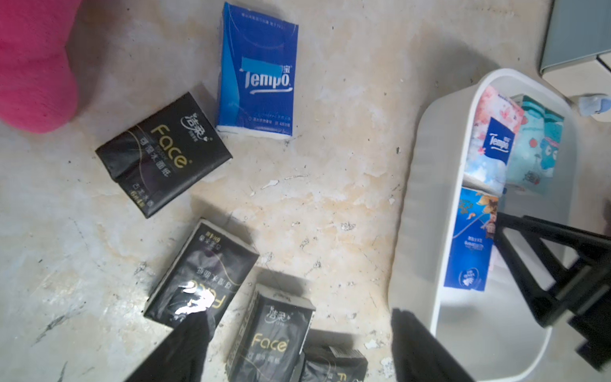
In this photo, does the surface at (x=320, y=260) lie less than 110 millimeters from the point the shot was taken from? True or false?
False
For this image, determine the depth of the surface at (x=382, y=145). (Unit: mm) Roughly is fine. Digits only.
249
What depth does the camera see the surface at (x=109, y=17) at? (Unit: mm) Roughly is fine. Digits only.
160
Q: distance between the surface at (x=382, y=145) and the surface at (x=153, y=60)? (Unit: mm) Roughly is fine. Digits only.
193
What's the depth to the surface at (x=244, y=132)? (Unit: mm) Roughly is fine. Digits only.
184
